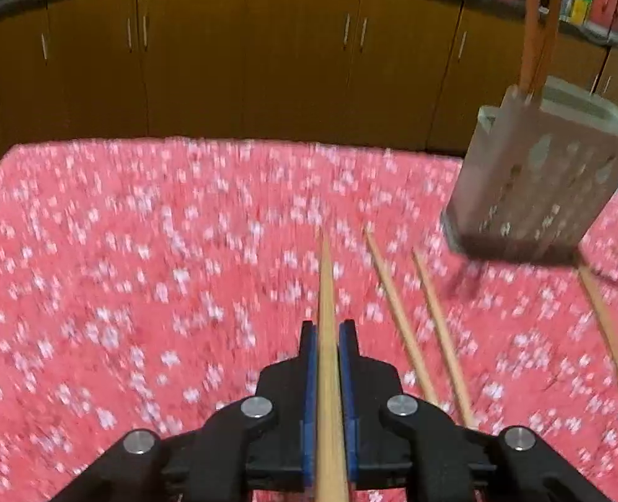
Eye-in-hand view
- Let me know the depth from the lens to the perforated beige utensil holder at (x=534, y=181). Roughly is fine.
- about 23 centimetres
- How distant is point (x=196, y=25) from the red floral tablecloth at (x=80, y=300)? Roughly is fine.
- about 118 centimetres
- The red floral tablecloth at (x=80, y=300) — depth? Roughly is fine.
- about 23 centimetres
